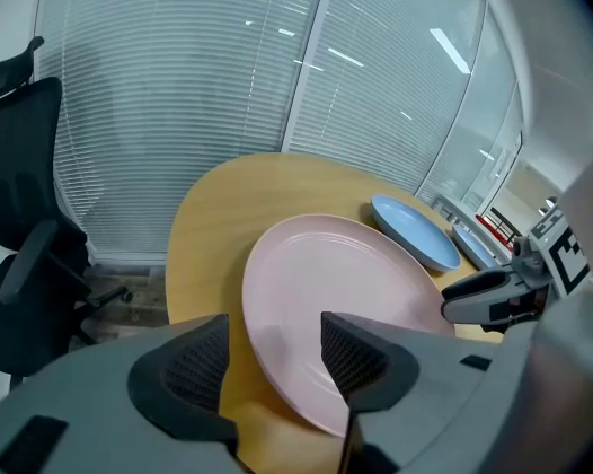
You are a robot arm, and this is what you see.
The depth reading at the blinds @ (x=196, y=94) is 16.7 inches.
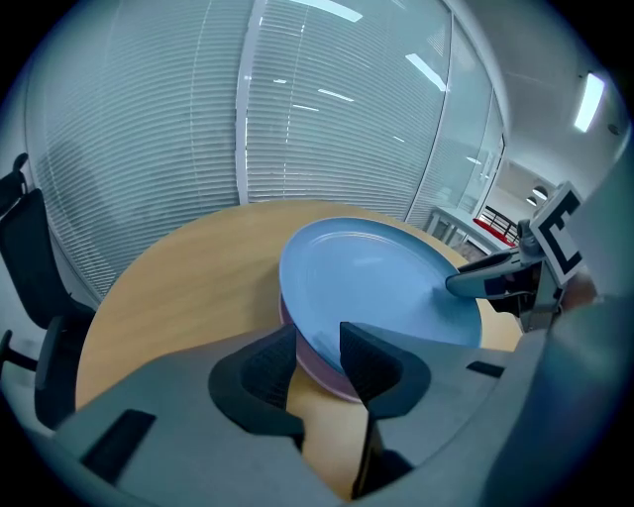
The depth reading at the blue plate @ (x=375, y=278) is 6.9 inches.
